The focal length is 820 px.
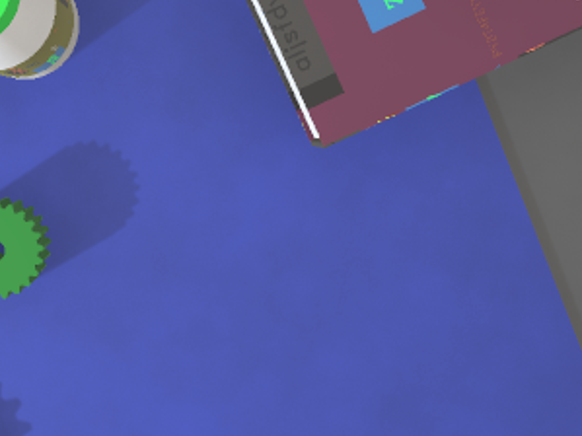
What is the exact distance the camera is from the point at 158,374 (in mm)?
326

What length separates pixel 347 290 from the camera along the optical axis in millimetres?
331

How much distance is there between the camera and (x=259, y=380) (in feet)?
1.086

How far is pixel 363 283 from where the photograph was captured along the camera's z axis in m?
0.331
